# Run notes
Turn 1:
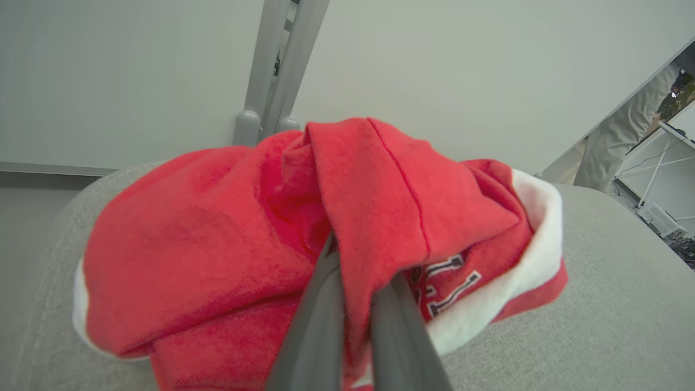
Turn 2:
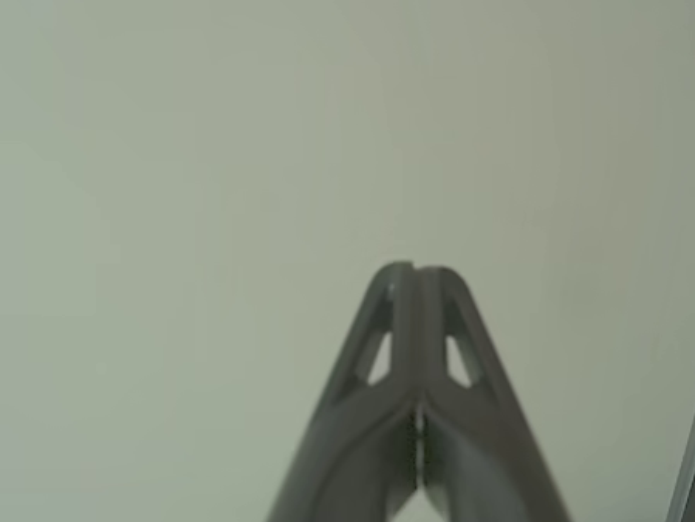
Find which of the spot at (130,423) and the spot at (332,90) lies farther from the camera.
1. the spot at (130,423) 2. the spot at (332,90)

1.

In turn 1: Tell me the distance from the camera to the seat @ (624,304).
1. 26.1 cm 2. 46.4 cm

1.

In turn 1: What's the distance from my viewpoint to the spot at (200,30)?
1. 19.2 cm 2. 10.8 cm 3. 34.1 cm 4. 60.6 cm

3.

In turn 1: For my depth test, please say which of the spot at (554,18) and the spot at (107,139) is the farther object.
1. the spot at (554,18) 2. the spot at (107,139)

1.

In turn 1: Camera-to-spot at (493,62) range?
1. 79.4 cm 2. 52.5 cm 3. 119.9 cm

2.

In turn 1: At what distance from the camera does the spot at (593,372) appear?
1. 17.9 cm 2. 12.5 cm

1.

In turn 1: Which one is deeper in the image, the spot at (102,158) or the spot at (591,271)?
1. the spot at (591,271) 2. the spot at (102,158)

2.

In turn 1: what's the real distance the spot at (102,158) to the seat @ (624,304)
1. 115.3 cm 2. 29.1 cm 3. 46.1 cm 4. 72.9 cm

4.

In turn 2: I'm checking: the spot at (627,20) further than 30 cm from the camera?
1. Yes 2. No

1.

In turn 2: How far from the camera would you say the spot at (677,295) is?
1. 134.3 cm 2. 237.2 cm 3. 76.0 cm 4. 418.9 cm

3.

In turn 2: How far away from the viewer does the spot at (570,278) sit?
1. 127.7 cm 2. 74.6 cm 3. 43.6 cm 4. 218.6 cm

2.

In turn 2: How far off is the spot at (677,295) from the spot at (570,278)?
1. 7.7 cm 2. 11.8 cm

2.

